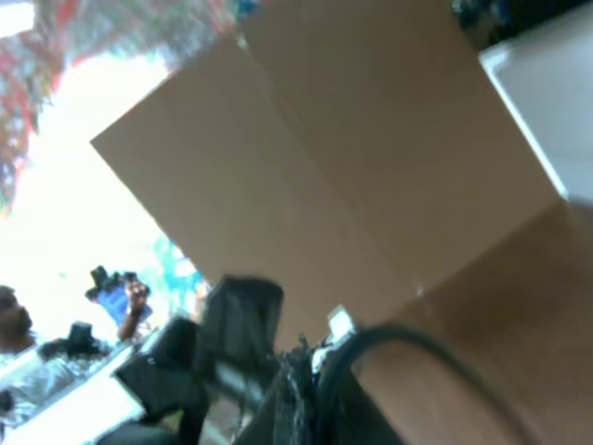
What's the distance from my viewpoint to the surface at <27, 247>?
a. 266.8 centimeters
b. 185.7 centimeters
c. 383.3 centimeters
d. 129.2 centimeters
a
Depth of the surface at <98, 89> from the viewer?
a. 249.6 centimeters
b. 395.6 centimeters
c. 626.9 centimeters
a
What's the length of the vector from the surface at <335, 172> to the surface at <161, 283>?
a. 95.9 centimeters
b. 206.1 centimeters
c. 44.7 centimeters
b
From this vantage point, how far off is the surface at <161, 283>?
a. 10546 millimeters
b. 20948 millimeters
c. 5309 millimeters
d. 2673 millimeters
d
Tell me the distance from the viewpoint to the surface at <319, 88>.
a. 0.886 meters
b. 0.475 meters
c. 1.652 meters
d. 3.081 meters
a
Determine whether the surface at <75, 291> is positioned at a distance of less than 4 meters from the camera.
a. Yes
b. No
a
